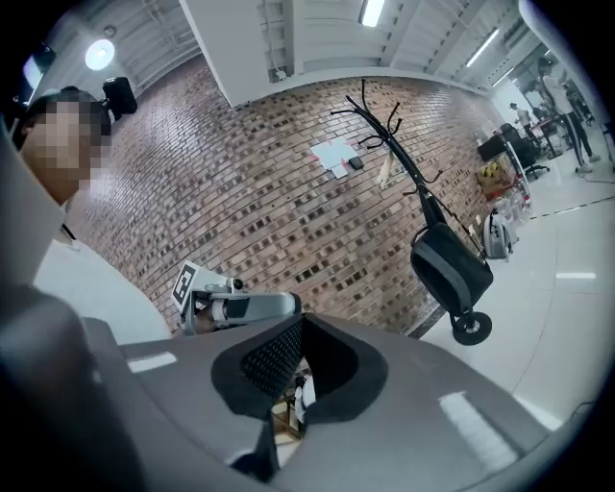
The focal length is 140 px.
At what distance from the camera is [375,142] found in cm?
96.7

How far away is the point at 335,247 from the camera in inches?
35.66

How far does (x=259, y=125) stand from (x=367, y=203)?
3.432 feet

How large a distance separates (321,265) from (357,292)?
0.999 ft

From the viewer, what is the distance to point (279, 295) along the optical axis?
0.15 meters

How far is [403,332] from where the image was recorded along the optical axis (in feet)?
2.94

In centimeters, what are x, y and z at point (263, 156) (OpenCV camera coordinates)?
(-31.7, -63.5, 92.8)

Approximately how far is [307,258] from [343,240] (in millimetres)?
257

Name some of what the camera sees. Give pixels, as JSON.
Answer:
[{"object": "backpack", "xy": [451, 270]}]

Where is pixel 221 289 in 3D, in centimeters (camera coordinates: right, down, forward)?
(-11.3, 6.0, 16.9)

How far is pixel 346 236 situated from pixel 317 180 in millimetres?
426

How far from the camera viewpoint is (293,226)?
0.90m

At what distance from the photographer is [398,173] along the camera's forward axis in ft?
3.14

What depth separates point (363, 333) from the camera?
7.6 cm

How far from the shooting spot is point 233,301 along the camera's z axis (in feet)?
0.49
